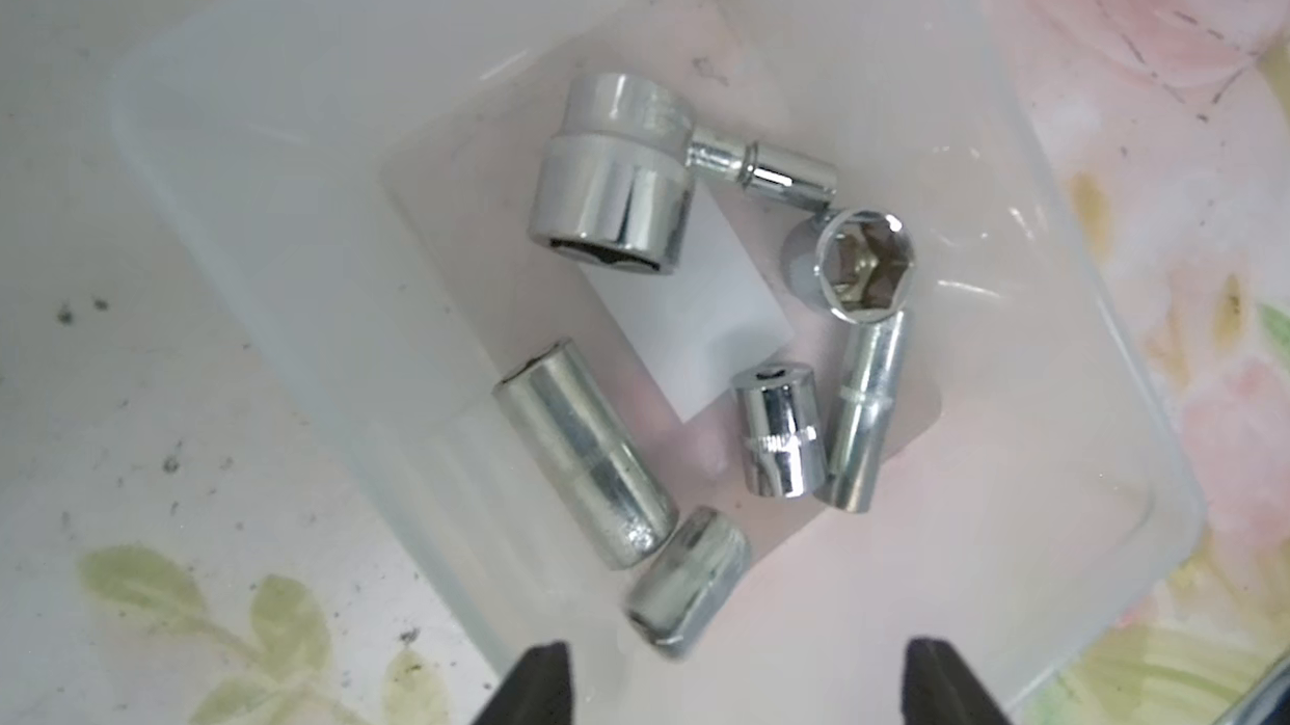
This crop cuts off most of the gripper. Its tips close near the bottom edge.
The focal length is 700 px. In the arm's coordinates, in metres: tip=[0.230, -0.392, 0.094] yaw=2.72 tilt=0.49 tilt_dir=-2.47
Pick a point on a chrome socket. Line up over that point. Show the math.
Chrome socket: at (698, 570)
Spot straight below the gripper: (668, 520)
Offset right in the image ≈ 0.007 m
Offset up in the image ≈ -0.010 m
Image right, in the arm's axes = (cos(yaw), sin(yaw)) = (cos(2.72), sin(2.72)) = (-0.912, 0.409)
Image up, in the arm's axes = (-sin(yaw), cos(yaw)) = (-0.409, -0.912)
Move = offset right · image right + offset up · image up = 0.007 · (-0.912, 0.409) + (-0.010) · (-0.409, -0.912) = (-0.002, 0.012) m
New position = tip + move = (0.230, -0.392) + (-0.002, 0.012) = (0.228, -0.380) m
Distance to move = √((-0.002)² + 0.012²) = 0.012 m
Already lined up (within 0.02 m)? 0.012 < 0.02, so yes
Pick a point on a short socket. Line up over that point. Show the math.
Short socket: at (774, 393)
Spot straight below the gripper: (668, 520)
Offset right in the image ≈ 0.025 m
Offset up in the image ≈ 0.025 m
Image right, in the arm's axes = (cos(yaw), sin(yaw)) = (cos(2.72), sin(2.72)) = (-0.912, 0.409)
Image up, in the arm's axes = (-sin(yaw), cos(yaw)) = (-0.409, -0.912)
Move = offset right · image right + offset up · image up = 0.025 · (-0.912, 0.409) + 0.025 · (-0.409, -0.912) = (-0.033, -0.013) m
New position = tip + move = (0.230, -0.392) + (-0.033, -0.013) = (0.197, -0.405) m
Distance to move = √((-0.033)² + (-0.013)²) = 0.035 m
Already lined up (within 0.02 m)? 0.035 ≥ 0.02, so no
